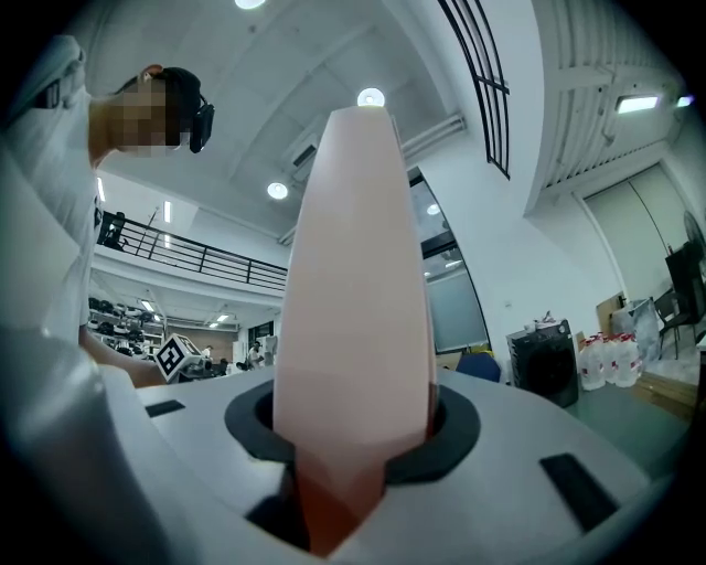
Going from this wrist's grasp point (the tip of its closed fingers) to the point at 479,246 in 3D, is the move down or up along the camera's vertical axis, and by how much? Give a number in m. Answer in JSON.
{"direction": "up", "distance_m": 0.510}

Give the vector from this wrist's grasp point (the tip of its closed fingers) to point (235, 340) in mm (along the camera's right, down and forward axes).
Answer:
(-5841, 3171, 6833)

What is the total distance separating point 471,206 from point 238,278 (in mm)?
5574

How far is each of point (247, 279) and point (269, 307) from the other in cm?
100.7

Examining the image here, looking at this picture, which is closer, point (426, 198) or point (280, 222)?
point (426, 198)

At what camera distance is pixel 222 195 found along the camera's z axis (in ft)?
12.966

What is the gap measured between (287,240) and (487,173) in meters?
5.704

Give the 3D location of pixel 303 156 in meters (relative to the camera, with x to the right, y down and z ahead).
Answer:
(-1.015, -2.434, 2.905)

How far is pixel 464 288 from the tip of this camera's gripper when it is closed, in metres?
3.068

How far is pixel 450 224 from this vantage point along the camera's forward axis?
8.677ft

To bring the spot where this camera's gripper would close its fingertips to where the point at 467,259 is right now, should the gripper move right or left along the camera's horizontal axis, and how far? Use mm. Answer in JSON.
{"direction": "right", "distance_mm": 1824}

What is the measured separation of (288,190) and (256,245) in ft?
6.451

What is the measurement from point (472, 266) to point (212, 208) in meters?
6.356

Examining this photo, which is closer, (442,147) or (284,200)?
(442,147)

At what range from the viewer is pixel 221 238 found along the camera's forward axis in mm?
3921

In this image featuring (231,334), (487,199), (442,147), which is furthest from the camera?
(231,334)

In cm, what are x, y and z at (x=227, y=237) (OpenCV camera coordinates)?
(-364.1, -108.8, 409.7)

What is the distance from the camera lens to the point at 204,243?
349.5cm

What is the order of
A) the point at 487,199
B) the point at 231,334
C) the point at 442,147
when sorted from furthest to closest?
1. the point at 231,334
2. the point at 442,147
3. the point at 487,199

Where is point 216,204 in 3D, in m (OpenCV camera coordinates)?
(-4.004, -2.069, 3.850)

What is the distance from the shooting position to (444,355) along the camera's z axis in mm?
2267

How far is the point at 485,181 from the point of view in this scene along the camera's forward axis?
7.497 feet

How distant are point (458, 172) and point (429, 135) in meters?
1.149

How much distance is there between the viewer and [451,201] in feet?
8.830

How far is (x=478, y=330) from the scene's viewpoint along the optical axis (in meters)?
2.234

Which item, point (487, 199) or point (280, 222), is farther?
point (280, 222)

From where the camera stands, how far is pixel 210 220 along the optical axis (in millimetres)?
3794
